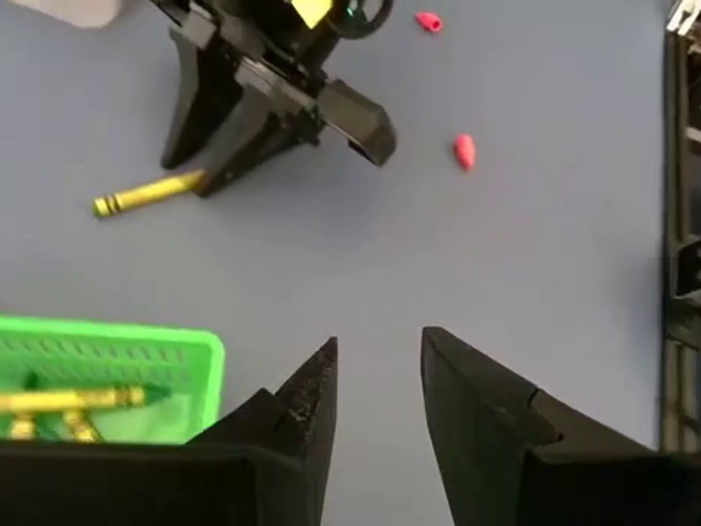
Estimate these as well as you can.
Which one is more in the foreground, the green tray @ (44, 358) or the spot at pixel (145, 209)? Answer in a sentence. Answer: Of the green tray @ (44, 358) and the spot at pixel (145, 209), the one in front from the camera's view is the green tray @ (44, 358).
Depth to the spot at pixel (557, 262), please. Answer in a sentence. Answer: The image puts the spot at pixel (557, 262) at a depth of 32.4 centimetres.
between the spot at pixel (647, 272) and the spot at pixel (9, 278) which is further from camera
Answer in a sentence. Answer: Comparing the spot at pixel (9, 278) and the spot at pixel (647, 272), the more distant object is the spot at pixel (647, 272).
